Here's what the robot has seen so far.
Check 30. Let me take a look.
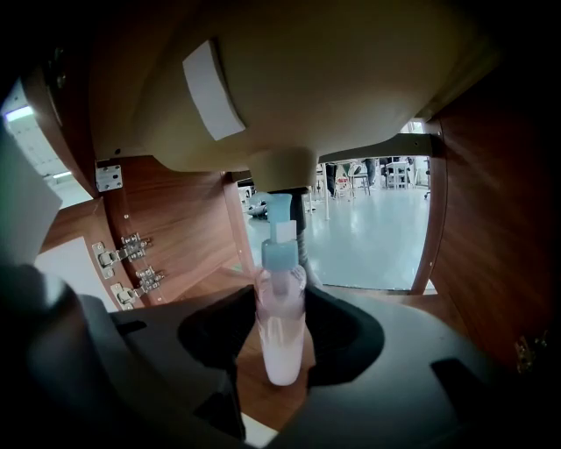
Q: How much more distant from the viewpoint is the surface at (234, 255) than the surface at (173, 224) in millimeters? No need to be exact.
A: 200 mm, approximately.
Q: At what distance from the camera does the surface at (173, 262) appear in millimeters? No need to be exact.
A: It's about 269 mm away.
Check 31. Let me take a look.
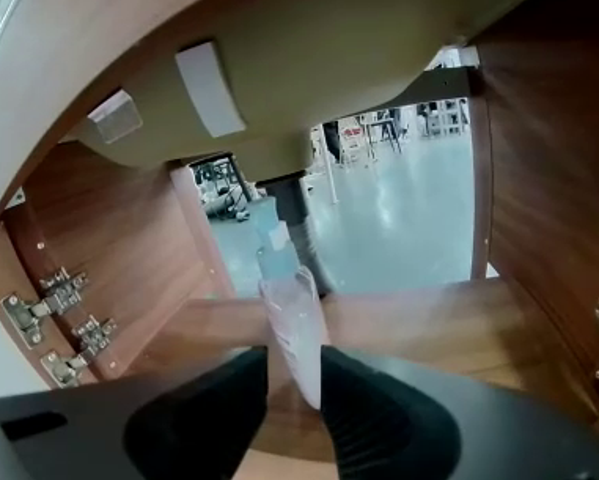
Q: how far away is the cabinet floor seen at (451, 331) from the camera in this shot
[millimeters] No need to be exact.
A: Roughly 236 mm.
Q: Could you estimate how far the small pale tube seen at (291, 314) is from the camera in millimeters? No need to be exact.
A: Depth: 154 mm.
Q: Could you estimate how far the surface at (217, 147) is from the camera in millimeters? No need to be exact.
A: It's roughly 187 mm from the lens.
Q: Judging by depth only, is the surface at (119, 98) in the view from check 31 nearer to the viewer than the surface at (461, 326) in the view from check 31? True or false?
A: true
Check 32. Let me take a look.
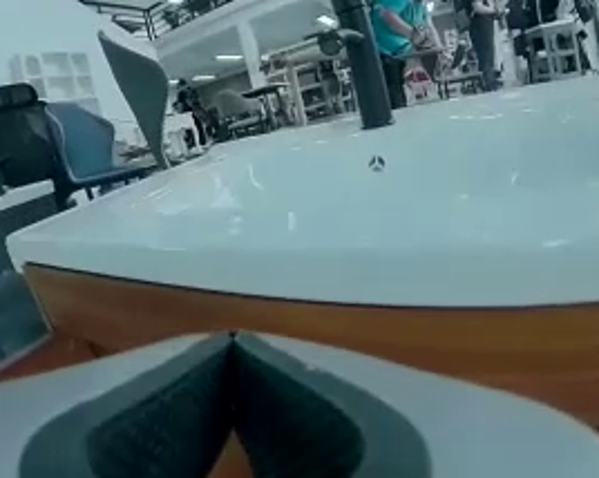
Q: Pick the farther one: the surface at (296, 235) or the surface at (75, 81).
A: Probably the surface at (75, 81).
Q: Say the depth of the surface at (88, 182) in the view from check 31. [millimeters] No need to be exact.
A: That's 263 mm.
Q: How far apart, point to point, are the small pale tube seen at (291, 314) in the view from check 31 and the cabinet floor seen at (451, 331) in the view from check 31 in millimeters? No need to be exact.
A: Best guess: 205 mm.
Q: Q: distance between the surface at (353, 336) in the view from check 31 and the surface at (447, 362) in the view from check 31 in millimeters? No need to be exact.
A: Close to 109 mm.
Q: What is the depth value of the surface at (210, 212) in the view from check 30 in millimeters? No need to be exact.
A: Close to 377 mm.
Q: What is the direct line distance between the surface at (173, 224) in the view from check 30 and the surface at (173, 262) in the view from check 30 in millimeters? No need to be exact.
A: roughly 96 mm
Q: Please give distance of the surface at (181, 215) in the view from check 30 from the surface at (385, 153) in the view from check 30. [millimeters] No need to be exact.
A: roughly 504 mm
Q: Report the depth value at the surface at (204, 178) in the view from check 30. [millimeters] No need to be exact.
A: 348 mm, roughly.
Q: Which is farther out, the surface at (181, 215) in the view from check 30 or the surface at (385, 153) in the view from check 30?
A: Farther: the surface at (181, 215) in the view from check 30
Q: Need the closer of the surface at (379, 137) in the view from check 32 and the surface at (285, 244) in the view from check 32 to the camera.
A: The surface at (285, 244) in the view from check 32 is closer to the camera.
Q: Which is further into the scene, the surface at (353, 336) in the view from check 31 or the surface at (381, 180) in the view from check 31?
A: The surface at (381, 180) in the view from check 31, it's more distant.
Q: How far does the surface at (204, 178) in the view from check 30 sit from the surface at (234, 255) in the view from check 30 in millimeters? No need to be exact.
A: It comes to 288 mm.
